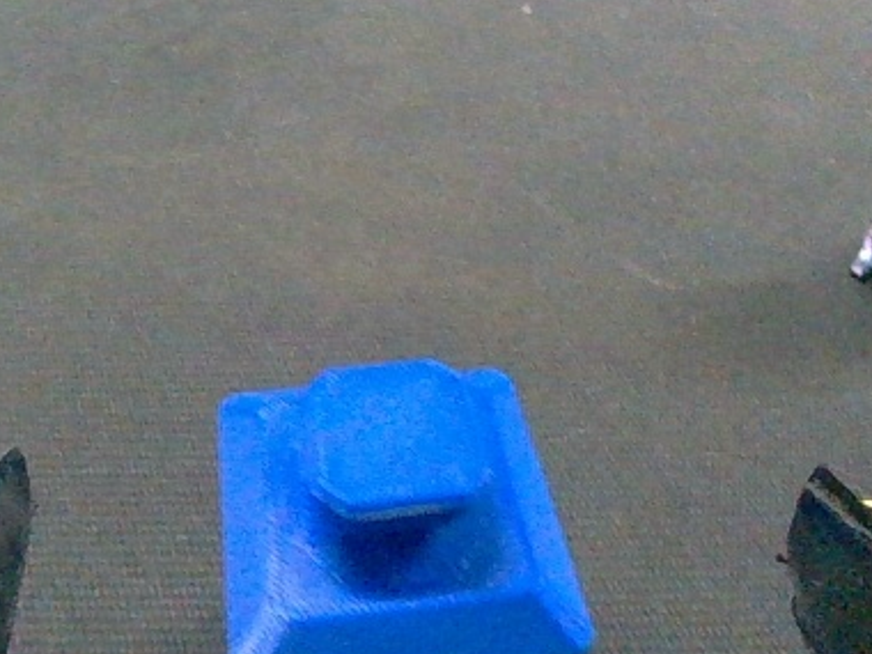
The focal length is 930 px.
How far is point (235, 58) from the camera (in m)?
0.364
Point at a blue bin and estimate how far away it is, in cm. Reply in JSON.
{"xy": [409, 620], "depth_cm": 11.2}
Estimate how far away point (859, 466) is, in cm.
22.1
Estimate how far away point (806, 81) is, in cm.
35.0
